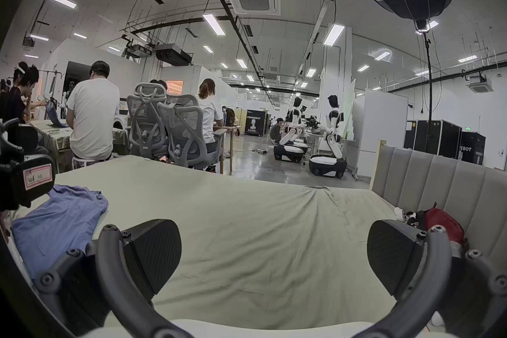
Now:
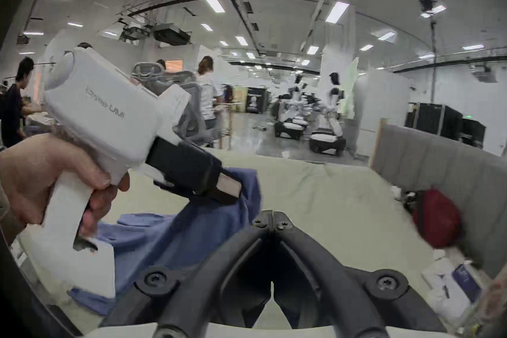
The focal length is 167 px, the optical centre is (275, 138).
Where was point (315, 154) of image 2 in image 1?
[316, 177]
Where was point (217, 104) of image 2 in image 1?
[218, 128]
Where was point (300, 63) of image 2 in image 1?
[299, 85]
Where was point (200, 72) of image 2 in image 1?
[202, 95]
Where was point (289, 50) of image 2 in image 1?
[288, 73]
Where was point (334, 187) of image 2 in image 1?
[337, 212]
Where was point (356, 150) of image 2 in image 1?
[357, 171]
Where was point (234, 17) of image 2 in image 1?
[234, 40]
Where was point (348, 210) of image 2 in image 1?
[351, 234]
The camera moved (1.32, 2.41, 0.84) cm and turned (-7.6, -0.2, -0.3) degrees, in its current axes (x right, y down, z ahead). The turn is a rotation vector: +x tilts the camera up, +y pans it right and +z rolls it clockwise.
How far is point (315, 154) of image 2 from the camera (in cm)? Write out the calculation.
Same point in image 1: (316, 177)
Lens distortion: small
Without the rotation = (316, 177) rotated by (7.6, 0.2, 0.3) degrees = (316, 154)
Disparity in x = 316 - 315 = 1 px, too small to triangulate
Depth by eye ≈ 296.1 cm
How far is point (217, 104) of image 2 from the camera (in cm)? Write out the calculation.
Same point in image 1: (218, 128)
Lens distortion: small
Without the rotation = (218, 128) rotated by (7.6, 0.2, 0.3) degrees = (218, 105)
Disparity in x = 218 - 217 = 1 px, too small to triangulate
Depth by eye ≈ 179.9 cm
